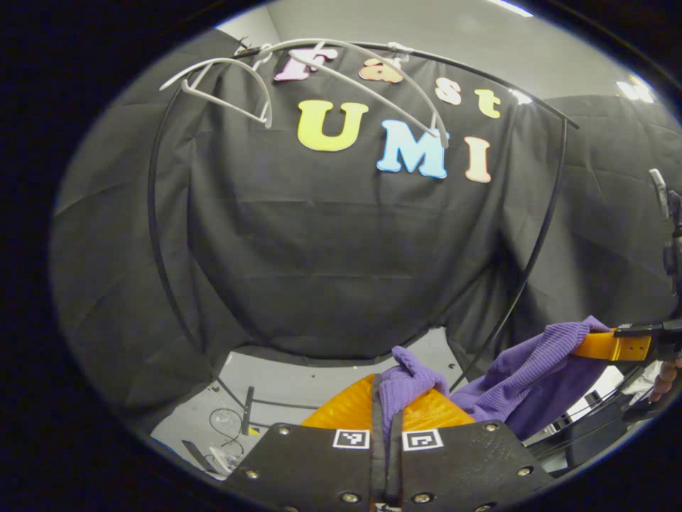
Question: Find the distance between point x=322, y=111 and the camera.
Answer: Point x=322, y=111 lies at roughly 84.6 centimeters from the camera.

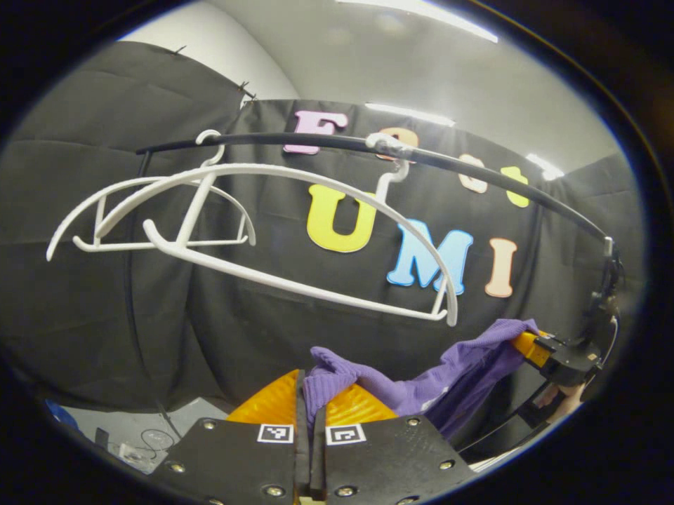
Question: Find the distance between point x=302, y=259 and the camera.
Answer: Point x=302, y=259 lies at roughly 93.5 centimeters from the camera.

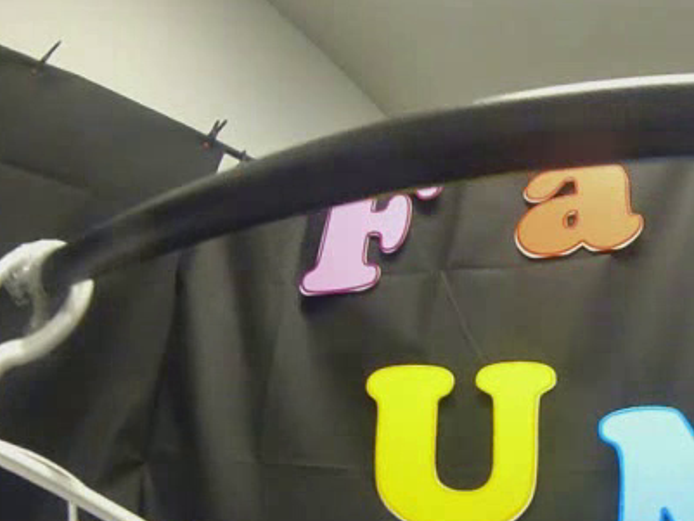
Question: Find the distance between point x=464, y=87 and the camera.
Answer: Point x=464, y=87 lies at roughly 285.2 centimeters from the camera.

